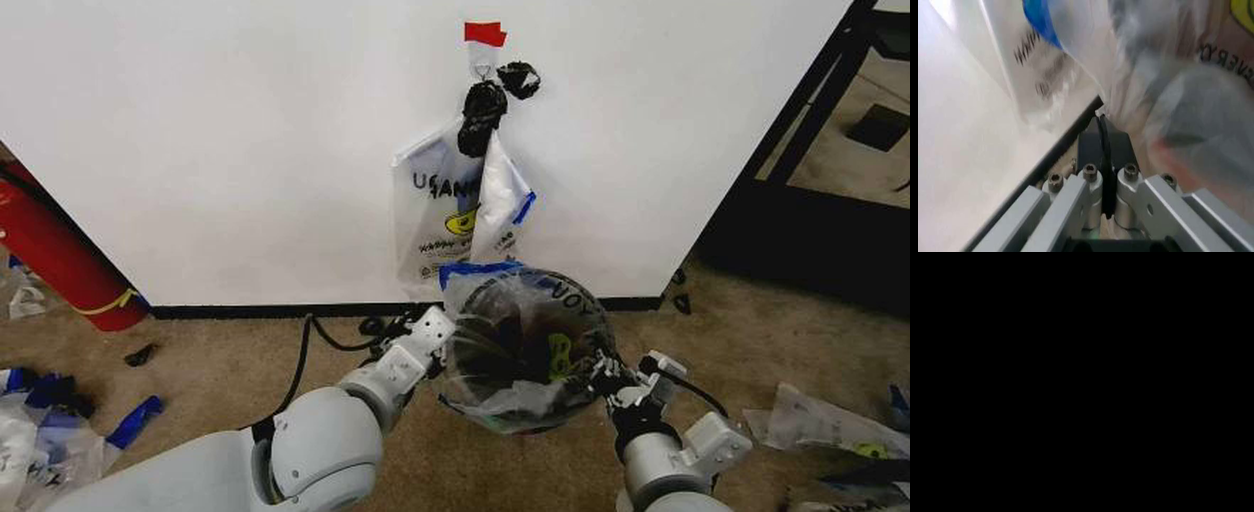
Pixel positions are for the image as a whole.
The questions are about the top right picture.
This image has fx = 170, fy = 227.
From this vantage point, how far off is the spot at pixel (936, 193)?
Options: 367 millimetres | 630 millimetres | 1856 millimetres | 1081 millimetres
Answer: 367 millimetres
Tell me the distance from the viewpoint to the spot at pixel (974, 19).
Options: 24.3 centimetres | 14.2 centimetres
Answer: 24.3 centimetres
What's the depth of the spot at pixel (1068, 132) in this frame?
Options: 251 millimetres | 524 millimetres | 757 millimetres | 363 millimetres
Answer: 524 millimetres
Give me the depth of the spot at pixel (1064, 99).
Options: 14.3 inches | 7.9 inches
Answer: 14.3 inches
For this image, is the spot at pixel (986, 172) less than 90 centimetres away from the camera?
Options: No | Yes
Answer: Yes
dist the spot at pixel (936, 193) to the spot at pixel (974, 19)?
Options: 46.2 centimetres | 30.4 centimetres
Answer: 30.4 centimetres
